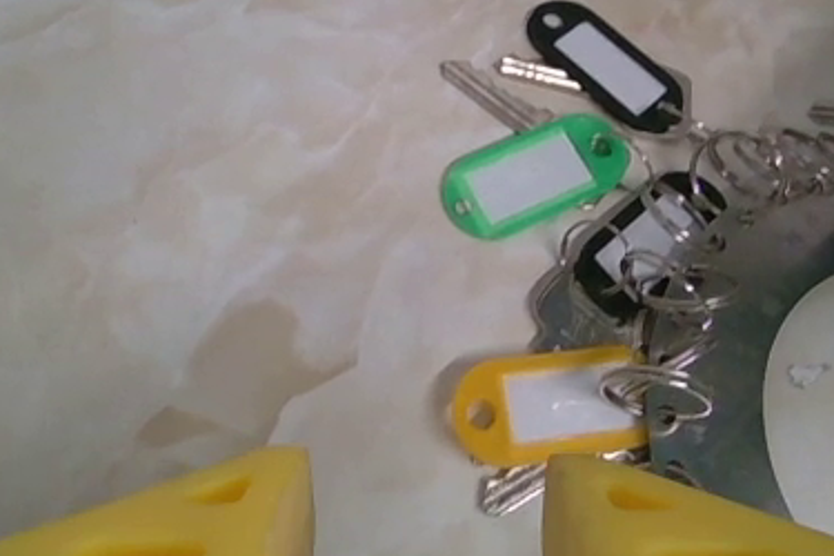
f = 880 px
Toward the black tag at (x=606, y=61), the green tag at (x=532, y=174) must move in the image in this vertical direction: up.
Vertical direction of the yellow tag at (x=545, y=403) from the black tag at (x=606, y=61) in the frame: down
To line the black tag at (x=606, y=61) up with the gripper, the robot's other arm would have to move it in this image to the left.
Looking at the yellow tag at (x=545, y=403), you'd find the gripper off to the left in this shot.
